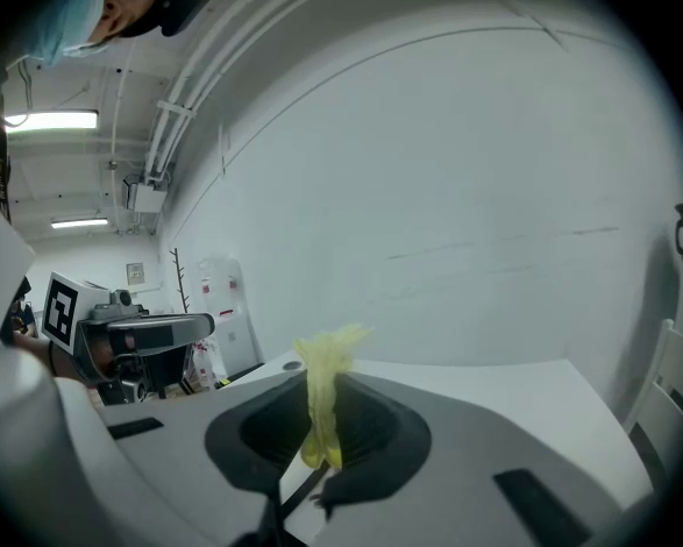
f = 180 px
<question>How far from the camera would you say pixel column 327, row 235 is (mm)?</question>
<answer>842 millimetres</answer>
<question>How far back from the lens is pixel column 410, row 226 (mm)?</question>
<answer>662 millimetres</answer>
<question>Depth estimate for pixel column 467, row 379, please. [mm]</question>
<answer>323 millimetres</answer>
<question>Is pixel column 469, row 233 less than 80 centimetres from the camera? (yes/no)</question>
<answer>yes</answer>
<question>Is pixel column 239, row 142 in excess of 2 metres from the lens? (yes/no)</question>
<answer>no</answer>
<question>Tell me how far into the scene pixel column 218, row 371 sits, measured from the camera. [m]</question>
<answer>1.08 metres</answer>
